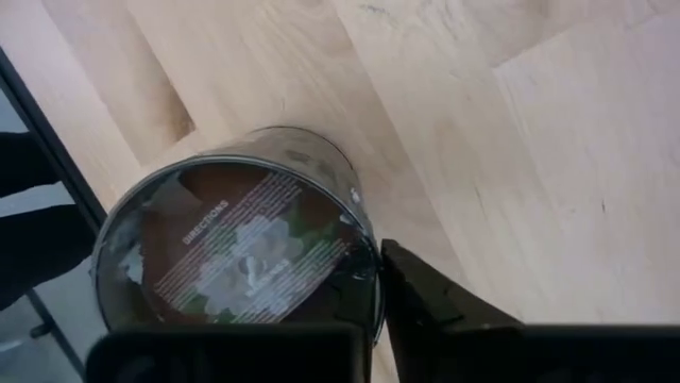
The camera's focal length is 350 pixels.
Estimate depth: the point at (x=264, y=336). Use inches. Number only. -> 1.4
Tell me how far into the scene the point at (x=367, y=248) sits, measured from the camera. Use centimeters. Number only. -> 9.6
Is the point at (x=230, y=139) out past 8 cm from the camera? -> Yes.
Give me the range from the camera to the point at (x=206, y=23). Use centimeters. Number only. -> 17.4
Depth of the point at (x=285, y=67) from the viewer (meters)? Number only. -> 0.169
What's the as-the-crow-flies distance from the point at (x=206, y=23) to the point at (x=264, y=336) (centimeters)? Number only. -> 18.2
